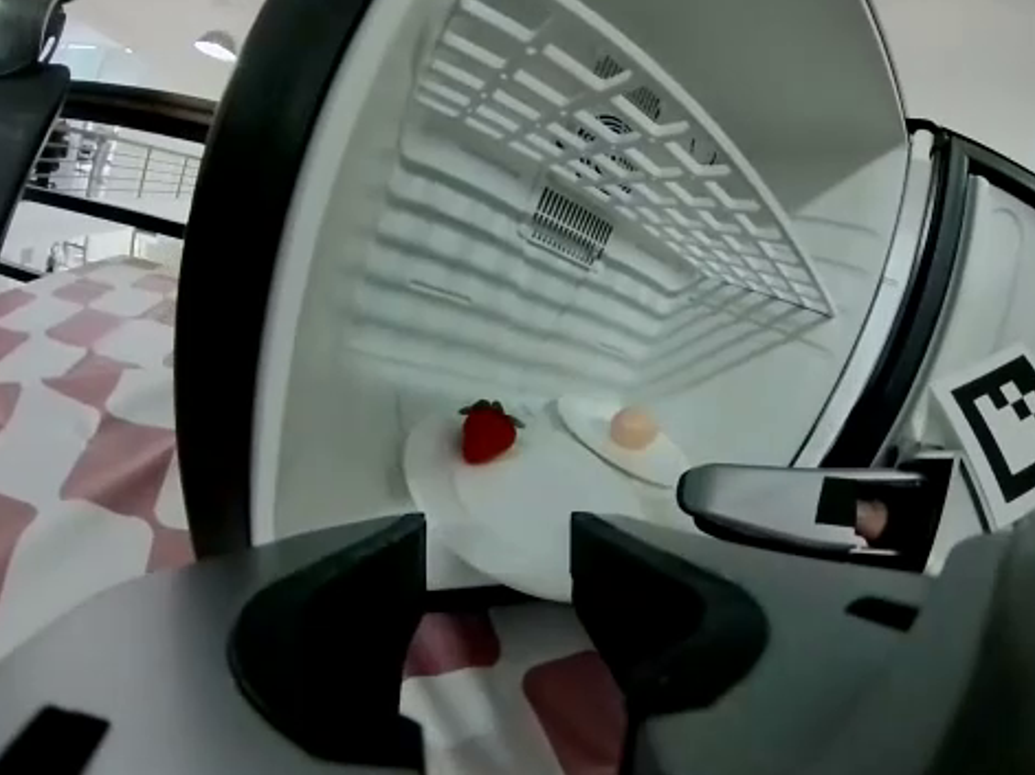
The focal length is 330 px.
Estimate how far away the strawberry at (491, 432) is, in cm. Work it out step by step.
True span ≈ 3.4 cm
Edges: (490, 402), (493, 459)
Span in the image = sqrt((493 - 490)^2 + (459 - 402)^2) = 57 px
Distance = focal length * true span / span in the image = 330 * 3.4 / 57 = 19.7 cm
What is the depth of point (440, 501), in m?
0.16
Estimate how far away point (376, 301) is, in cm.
26.2
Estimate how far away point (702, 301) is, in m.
0.34
